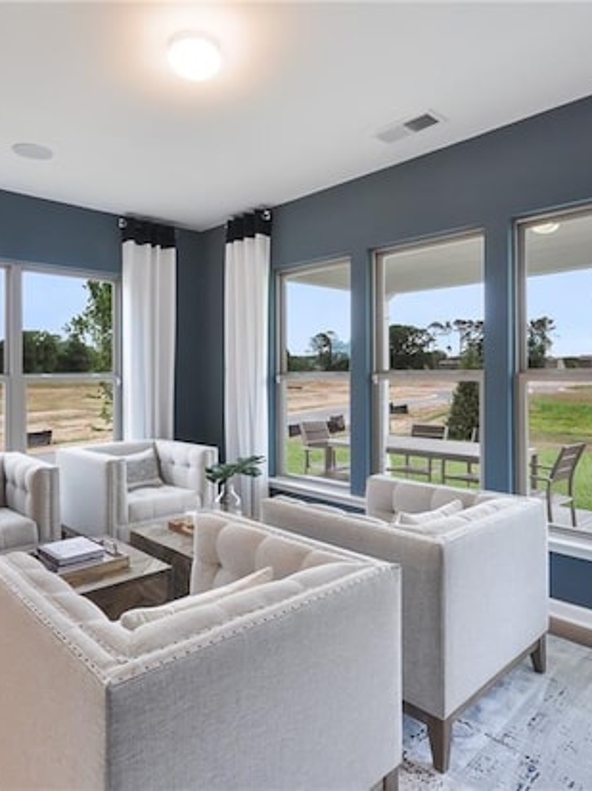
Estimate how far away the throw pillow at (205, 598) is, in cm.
135.3
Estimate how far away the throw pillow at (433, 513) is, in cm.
213.1
